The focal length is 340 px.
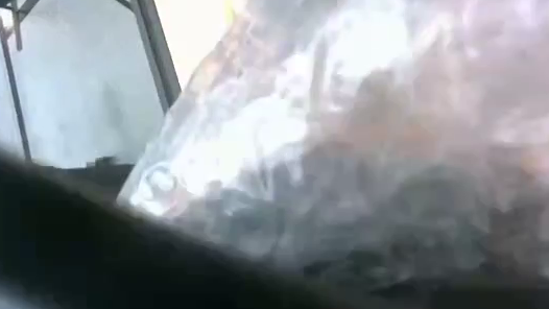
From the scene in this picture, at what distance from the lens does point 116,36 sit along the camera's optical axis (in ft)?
0.43

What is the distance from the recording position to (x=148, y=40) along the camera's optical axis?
125 millimetres

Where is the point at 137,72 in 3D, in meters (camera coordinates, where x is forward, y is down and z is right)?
(0.130, -0.033, -0.055)

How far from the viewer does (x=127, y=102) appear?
0.14 meters

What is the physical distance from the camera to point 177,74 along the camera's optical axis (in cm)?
12.0

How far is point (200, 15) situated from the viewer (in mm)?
113

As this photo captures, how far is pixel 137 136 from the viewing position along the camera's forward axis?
0.443 feet

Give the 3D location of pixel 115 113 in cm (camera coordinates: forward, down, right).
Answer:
(14.0, -1.8, -6.8)

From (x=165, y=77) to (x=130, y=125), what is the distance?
1.09 inches

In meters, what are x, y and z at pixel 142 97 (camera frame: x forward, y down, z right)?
(0.131, -0.023, -0.053)

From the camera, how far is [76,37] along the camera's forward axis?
143mm

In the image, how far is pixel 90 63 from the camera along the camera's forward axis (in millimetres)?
142

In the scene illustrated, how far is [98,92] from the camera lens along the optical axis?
5.61 inches
